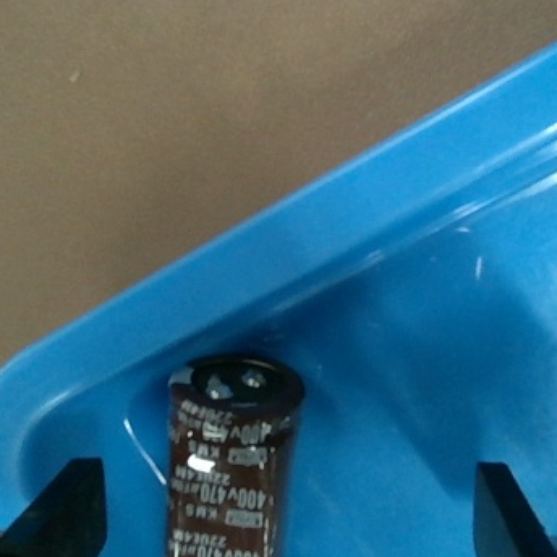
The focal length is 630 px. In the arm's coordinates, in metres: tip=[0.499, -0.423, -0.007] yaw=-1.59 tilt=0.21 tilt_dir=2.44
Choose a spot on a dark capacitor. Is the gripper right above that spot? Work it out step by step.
Dark capacitor: pixel (230, 493)
Spot straight below the gripper: (289, 496)
Offset right in the picture ≈ -0.005 m
Offset up in the picture ≈ 0.022 m
Picture right, in the arm's axes = (cos(yaw), sin(yaw)) = (cos(-1.59), sin(-1.59)) = (-0.019, -1.000)
Picture up, in the arm's axes = (-sin(yaw), cos(yaw)) = (1.000, -0.019)
Move = offset right × picture right + offset up × picture up = -0.005 × (-0.019, -1.000) + 0.022 × (1.000, -0.019) = (0.022, 0.005) m
New position = tip + move = (0.499, -0.423) + (0.022, 0.005) = (0.521, -0.418) m
Distance to move = √(0.022² + 0.005²) = 0.023 m
Lined up (within 0.02 m)? 0.023 ≥ 0.02, so no
